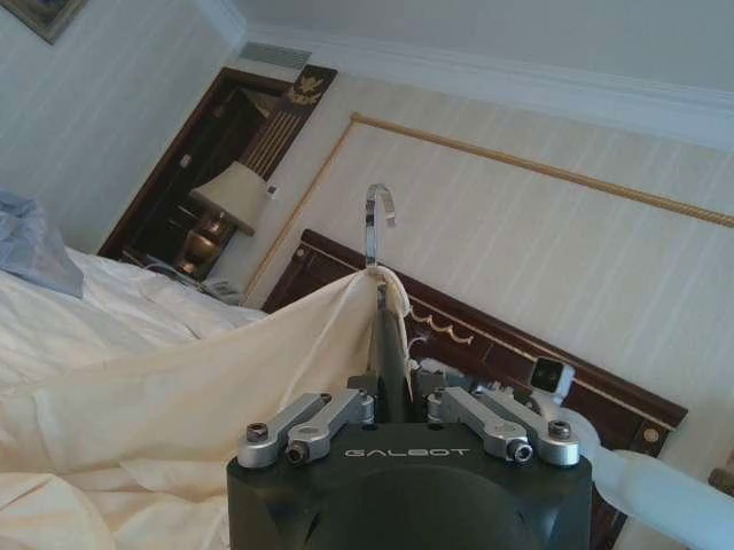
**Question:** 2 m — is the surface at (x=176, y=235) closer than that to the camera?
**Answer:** no

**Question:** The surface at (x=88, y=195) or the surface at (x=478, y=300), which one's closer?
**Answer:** The surface at (x=478, y=300), by the look of it.

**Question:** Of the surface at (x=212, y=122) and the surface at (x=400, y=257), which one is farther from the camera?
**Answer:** The surface at (x=212, y=122), it's more distant.

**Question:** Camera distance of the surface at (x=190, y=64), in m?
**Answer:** 3.51 m from the camera.

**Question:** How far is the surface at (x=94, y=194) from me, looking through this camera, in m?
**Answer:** Looks like 3.33 m.

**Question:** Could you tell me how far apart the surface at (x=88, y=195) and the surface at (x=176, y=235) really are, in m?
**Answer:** Roughly 0.66 m in a straight line.

